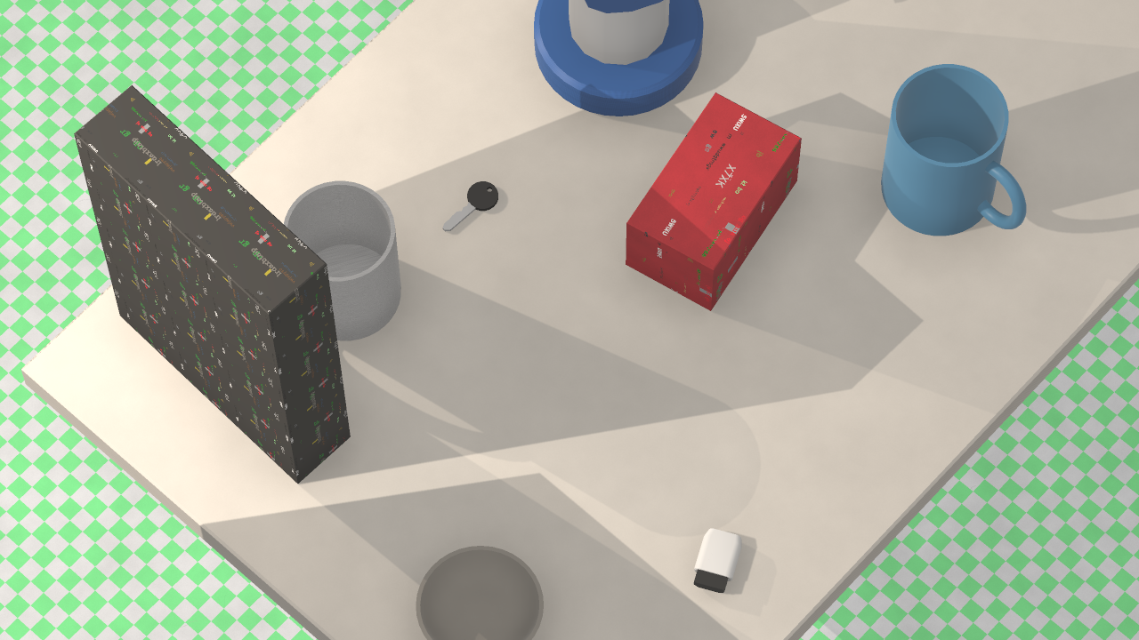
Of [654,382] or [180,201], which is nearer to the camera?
[180,201]

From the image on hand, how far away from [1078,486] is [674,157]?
901 mm

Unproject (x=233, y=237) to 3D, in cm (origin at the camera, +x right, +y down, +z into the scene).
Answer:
(-21.6, -5.3, 250.5)

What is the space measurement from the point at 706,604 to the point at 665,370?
18.1 centimetres

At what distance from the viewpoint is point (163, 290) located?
264.4cm

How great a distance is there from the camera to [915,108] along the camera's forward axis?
2.794 meters

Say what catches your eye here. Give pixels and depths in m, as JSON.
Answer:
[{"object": "key", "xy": [475, 202], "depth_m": 2.824}]

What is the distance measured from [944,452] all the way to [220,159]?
1.138 metres

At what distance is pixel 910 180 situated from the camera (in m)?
2.756

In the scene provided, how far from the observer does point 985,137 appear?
110.54 inches

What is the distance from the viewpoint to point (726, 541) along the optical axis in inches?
106.39

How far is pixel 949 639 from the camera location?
3472 mm

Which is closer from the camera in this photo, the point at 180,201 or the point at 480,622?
the point at 180,201

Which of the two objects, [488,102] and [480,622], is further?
[488,102]

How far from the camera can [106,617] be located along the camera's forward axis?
11.431 ft

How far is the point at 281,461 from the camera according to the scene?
107.24 inches

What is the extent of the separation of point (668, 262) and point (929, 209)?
0.627 ft

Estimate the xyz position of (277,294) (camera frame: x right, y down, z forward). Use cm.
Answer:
(-18.7, -1.6, 248.7)
